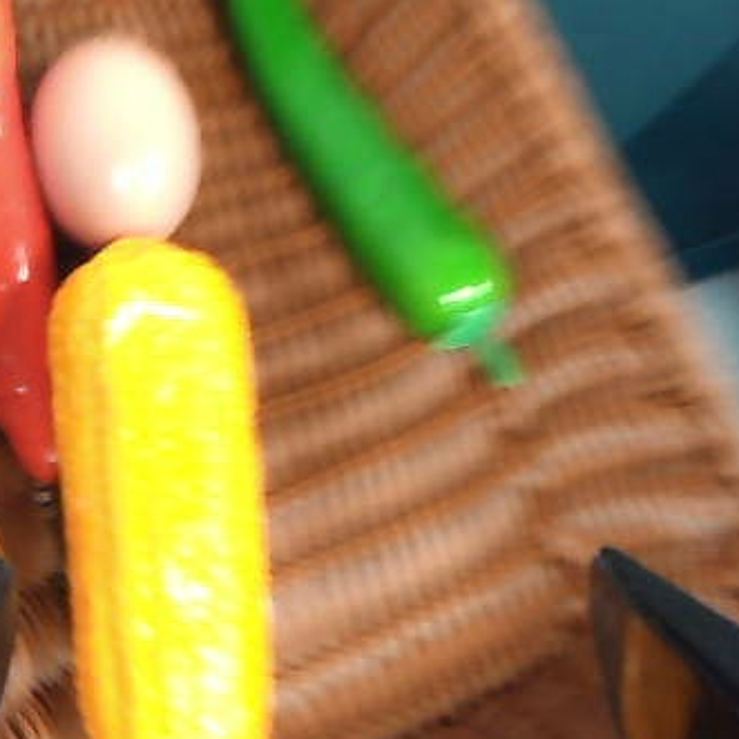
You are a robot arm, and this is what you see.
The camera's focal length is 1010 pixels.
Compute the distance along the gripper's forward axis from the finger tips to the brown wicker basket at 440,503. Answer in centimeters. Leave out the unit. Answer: 14.3
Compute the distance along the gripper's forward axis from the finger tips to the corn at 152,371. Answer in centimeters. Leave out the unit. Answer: 10.4
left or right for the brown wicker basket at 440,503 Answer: right
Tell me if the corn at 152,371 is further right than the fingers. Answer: No.
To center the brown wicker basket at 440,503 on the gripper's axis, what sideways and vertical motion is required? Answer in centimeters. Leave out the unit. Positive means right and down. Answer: (3.6, 7.1)
